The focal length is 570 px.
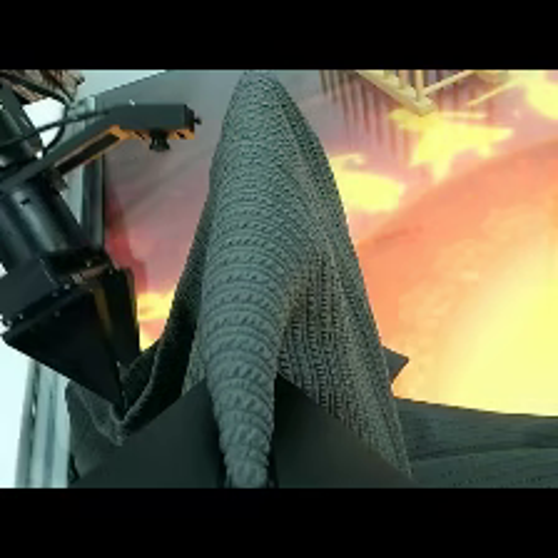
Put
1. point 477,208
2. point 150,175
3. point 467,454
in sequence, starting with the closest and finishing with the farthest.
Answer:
point 467,454, point 477,208, point 150,175

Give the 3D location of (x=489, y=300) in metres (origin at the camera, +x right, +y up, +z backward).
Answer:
(0.220, 0.009, -0.510)

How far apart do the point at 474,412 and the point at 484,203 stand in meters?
0.265

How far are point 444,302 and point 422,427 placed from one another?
14.0 cm

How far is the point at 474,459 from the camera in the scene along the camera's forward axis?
0.404m

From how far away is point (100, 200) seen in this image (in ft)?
2.644

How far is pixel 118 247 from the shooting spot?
0.717 metres

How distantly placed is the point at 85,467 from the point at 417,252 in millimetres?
371

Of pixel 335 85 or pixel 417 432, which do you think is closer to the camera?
pixel 417 432

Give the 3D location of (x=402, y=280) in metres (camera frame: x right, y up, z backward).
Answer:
(0.155, 0.029, -0.553)

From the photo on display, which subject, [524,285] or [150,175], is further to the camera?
[150,175]

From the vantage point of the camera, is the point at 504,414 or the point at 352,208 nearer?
the point at 504,414

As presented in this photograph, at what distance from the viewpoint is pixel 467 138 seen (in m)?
0.685

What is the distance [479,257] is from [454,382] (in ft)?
0.492

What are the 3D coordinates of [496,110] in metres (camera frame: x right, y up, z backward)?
(0.314, 0.245, -0.707)

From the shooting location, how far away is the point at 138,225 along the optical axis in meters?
0.740

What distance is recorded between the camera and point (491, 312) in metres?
0.500

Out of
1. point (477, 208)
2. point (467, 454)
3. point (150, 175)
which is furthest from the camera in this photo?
point (150, 175)

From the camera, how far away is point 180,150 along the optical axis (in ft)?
2.788

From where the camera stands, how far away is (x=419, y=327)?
509 mm

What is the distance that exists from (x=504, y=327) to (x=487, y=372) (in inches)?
2.02

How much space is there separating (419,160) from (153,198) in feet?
1.138

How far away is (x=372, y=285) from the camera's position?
557 mm
